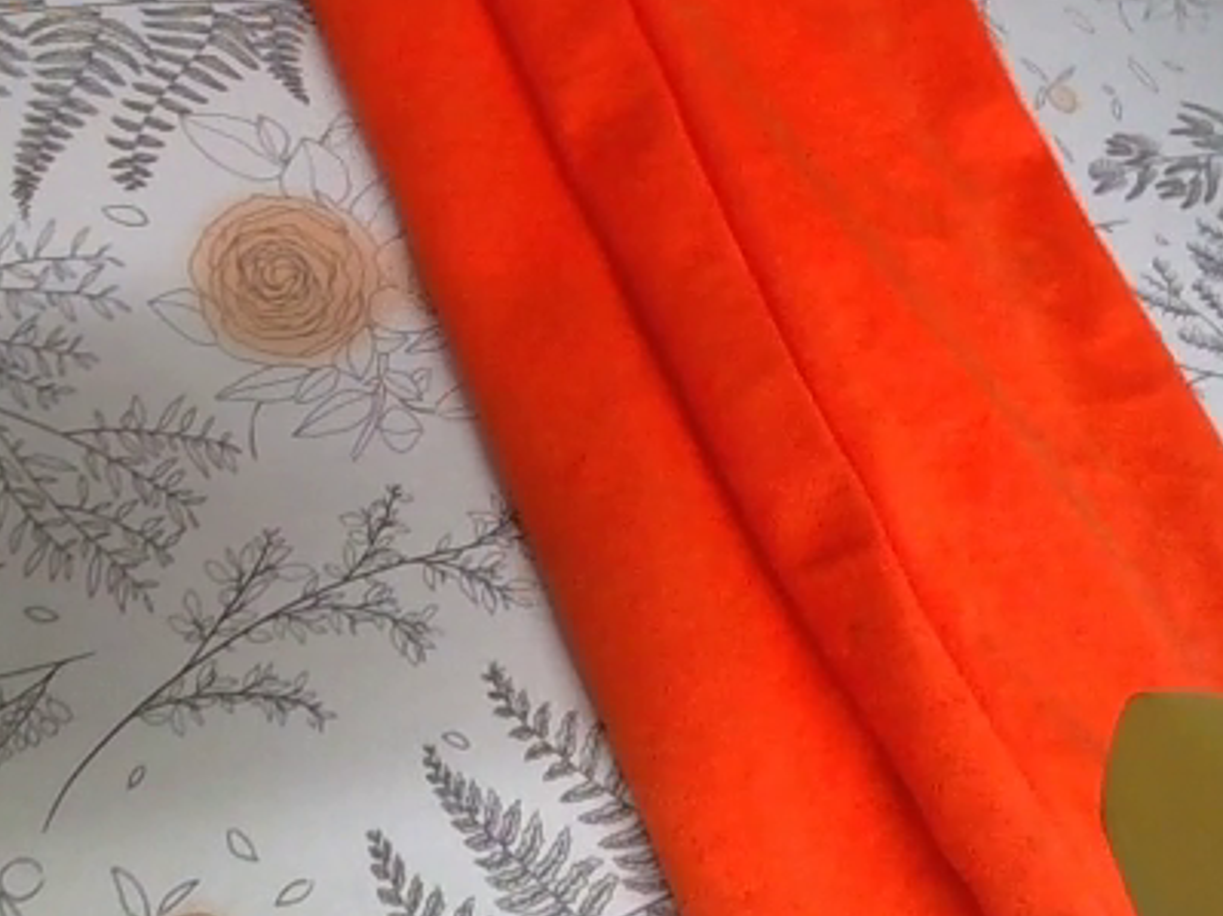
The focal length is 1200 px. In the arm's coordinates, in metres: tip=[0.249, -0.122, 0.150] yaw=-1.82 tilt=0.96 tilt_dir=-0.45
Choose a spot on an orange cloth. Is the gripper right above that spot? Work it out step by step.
Orange cloth: pixel (875, 485)
Going straight down, the gripper lands at: (300, 859)
Offset right in the image ≈ 0.117 m
Offset up in the image ≈ 0.073 m
Image right, in the arm's axes = (cos(yaw), sin(yaw)) = (cos(-1.82), sin(-1.82)) = (-0.247, -0.969)
Image up, in the arm's axes = (-sin(yaw), cos(yaw)) = (0.969, -0.247)
Move = offset right * image right + offset up * image up = 0.117 * (-0.247, -0.969) + 0.073 * (0.969, -0.247) = (0.042, -0.131) m
Goal = tip + move = (0.249, -0.122) + (0.042, -0.131) = (0.291, -0.253) m
Distance to move = sqrt(0.042^2 + (-0.131)^2) = 0.138 m
Lined up (within 0.02 m)? 0.138 >= 0.02, so no
